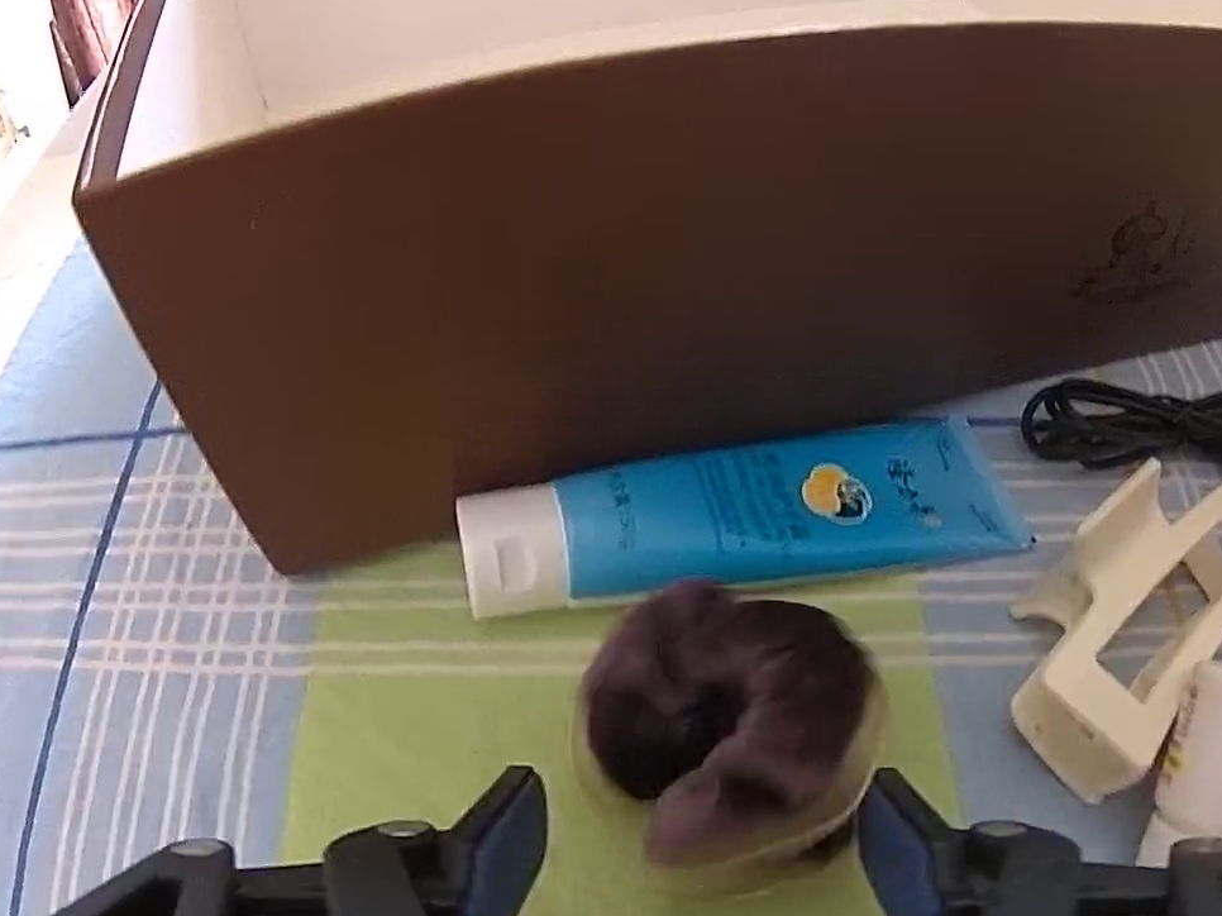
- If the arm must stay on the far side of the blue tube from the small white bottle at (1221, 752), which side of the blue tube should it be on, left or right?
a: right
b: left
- b
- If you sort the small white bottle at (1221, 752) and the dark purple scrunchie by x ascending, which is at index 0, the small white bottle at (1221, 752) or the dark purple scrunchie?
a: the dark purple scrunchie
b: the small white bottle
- a
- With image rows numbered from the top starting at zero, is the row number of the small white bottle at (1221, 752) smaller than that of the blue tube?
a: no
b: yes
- a
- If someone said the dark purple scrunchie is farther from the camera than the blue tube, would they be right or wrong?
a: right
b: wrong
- b
